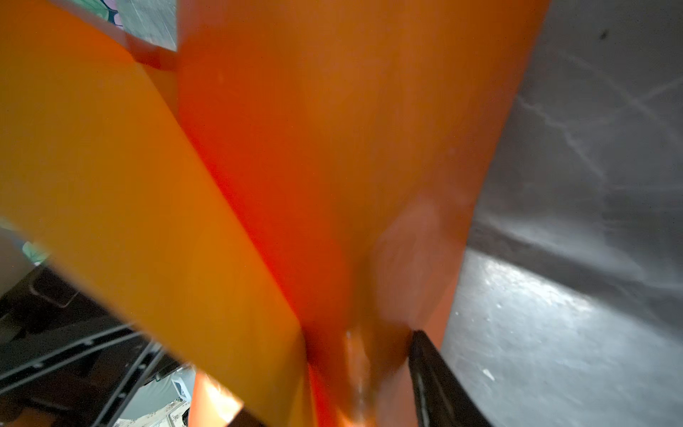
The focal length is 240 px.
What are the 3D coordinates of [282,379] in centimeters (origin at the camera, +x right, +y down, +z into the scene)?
(-2.1, 4.6, 6.7)

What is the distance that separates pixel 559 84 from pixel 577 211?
42 millimetres

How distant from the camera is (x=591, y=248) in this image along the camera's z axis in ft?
0.28

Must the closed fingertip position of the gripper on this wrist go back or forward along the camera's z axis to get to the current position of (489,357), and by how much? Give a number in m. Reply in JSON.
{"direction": "forward", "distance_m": 0.031}

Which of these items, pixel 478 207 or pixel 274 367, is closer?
pixel 274 367

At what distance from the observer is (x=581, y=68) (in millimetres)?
75

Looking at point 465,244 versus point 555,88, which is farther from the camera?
point 465,244

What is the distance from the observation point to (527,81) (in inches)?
3.31

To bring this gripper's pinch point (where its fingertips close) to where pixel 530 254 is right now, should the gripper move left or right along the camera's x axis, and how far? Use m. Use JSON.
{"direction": "right", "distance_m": 0.073}

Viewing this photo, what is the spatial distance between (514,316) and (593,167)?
2.69 inches

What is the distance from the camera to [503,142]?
0.09m

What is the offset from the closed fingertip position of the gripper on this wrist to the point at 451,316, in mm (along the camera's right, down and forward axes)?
(53, 7, 39)

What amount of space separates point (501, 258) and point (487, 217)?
0.73 inches

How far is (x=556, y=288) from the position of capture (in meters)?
0.10

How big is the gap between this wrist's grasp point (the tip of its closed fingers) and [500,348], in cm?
7.9

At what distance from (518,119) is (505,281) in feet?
0.22

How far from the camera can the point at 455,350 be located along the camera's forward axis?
0.14 metres

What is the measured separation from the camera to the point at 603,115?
0.07m

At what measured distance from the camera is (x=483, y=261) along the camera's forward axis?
0.370ft

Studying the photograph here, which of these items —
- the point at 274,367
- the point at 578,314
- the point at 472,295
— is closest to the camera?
the point at 274,367

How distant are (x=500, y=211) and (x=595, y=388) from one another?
77 mm

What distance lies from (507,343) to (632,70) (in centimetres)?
11.1

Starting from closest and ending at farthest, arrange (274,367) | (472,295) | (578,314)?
1. (274,367)
2. (578,314)
3. (472,295)

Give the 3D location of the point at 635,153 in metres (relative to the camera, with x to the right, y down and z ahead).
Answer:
(0.085, -0.015, 0.072)

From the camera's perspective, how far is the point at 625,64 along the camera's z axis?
69 mm

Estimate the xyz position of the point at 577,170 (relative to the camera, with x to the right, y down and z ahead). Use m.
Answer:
(0.076, -0.011, 0.082)

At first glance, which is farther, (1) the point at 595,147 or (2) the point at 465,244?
(2) the point at 465,244
